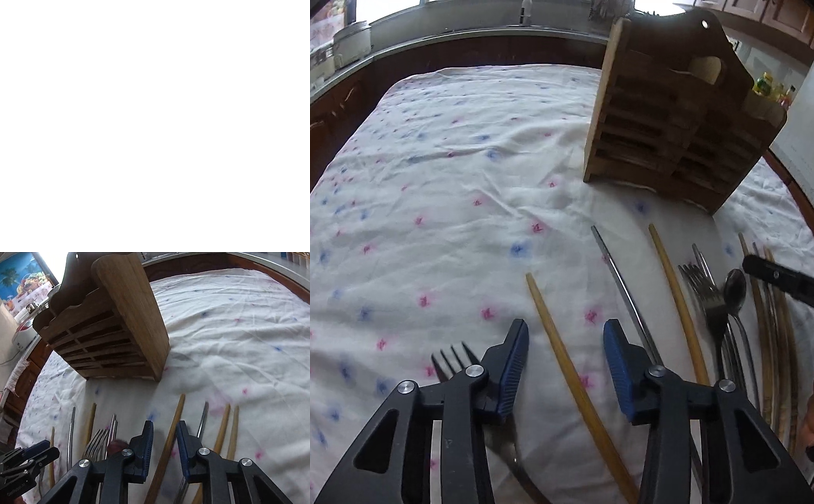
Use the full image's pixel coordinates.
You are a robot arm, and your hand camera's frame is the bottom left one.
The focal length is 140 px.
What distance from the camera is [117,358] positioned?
152 millimetres

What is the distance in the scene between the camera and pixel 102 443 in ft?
0.465

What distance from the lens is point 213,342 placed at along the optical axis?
6.65 inches

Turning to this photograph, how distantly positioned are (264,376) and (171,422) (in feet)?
0.356

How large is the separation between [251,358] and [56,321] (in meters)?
0.221

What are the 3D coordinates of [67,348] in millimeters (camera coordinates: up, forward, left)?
(40, 160, 115)

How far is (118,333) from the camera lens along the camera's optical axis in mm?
118

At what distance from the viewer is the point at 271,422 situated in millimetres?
90

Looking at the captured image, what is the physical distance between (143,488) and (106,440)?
67 millimetres

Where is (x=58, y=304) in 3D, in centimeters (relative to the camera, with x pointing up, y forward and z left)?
(7.6, 10.6, 9.9)

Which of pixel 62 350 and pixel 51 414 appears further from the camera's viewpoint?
pixel 51 414

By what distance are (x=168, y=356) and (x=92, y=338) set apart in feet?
0.315

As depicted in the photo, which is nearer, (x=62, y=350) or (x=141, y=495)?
(x=141, y=495)

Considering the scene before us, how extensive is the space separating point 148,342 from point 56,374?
0.290 m

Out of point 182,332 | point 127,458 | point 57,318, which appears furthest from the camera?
point 182,332

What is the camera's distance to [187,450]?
0.075 meters

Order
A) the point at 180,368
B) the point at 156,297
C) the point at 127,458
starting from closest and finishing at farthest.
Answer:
the point at 127,458 → the point at 180,368 → the point at 156,297

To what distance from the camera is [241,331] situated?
163mm

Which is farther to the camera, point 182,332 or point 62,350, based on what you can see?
point 182,332

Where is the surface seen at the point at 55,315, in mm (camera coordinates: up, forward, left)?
(66, 110, 103)

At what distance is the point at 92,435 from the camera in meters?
0.154

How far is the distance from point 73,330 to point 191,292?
0.899ft

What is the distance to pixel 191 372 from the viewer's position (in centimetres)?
15.6
